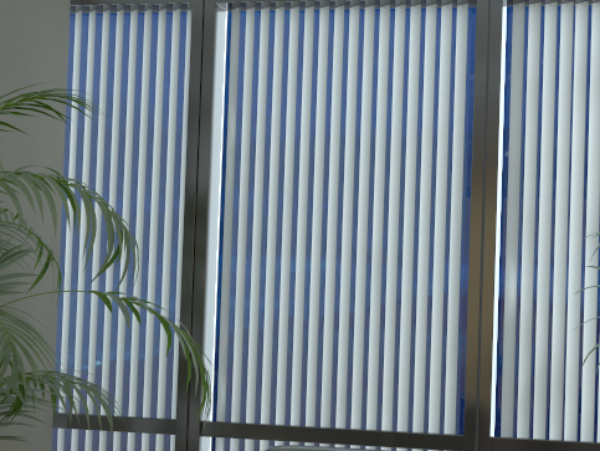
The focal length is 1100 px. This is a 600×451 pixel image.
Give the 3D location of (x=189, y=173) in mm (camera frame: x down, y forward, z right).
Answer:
(-272, 5864, -573)

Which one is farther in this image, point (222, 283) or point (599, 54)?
point (222, 283)

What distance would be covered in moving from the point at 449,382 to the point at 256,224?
131 cm

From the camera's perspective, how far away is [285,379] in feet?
18.8

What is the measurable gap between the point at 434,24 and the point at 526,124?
2.32 ft

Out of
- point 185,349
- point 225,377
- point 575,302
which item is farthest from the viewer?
point 225,377

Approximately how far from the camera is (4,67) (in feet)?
17.9

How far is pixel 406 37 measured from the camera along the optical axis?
573 cm

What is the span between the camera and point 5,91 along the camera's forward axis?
216 inches

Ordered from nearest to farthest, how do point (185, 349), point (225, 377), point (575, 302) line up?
point (185, 349)
point (575, 302)
point (225, 377)

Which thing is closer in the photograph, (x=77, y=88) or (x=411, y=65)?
(x=411, y=65)

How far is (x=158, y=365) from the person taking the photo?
6.01 m

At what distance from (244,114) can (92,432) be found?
1.92m

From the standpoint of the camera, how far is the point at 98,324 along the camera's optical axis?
6126 mm

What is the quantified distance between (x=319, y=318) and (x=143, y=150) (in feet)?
4.36

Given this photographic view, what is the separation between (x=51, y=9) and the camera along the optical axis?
5.88 m

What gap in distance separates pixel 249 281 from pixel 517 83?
5.75 ft

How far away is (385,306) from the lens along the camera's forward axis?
18.5ft

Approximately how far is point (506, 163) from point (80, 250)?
93.4 inches

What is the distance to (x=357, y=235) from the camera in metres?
5.74

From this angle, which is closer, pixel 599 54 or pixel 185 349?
pixel 185 349

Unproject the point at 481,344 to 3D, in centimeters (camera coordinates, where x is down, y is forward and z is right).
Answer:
(59, 536, 90)

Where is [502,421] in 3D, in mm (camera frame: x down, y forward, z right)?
(991, 5430, 1019)
